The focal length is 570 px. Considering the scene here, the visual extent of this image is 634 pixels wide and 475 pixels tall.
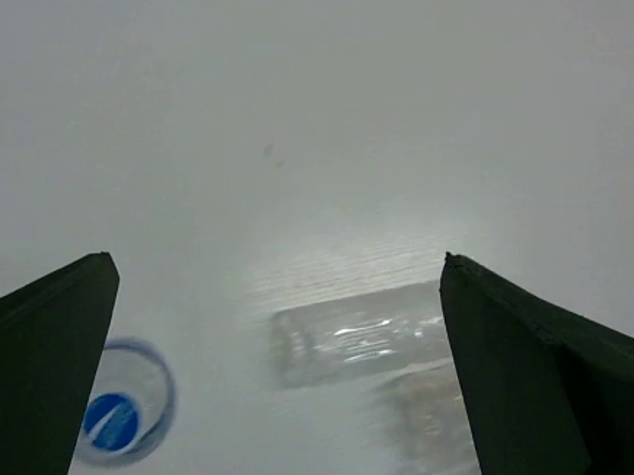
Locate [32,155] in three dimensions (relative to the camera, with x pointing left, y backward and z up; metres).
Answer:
(0.230, -0.450, 0.067)

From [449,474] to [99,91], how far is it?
0.443 metres

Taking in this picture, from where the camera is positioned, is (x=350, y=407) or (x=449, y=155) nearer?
(x=350, y=407)

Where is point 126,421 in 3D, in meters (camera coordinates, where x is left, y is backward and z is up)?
(0.083, -0.251, -0.080)

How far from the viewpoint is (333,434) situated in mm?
484

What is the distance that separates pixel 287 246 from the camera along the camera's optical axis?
0.496m

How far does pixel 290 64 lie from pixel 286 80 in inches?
0.68

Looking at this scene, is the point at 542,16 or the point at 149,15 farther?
the point at 542,16

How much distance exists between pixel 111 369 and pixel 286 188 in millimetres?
259

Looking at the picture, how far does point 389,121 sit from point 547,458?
18.69 inches

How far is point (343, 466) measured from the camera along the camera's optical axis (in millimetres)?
482

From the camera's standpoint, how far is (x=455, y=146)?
55.7 centimetres

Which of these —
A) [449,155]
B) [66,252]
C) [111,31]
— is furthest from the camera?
[449,155]

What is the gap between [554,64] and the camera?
60.5 cm

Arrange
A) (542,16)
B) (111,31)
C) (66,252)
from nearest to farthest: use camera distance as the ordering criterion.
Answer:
(66,252)
(111,31)
(542,16)

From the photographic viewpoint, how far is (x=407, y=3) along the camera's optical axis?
0.569 metres

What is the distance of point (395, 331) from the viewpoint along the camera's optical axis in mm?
510

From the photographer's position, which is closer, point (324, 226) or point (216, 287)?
point (216, 287)

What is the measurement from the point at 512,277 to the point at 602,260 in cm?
10.7

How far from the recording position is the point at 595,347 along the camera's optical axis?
0.284 feet

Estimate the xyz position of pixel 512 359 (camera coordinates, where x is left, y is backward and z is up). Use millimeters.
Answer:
(-34, -103, -21)

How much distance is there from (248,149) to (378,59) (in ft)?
0.531

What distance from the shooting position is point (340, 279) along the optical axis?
1.656 ft
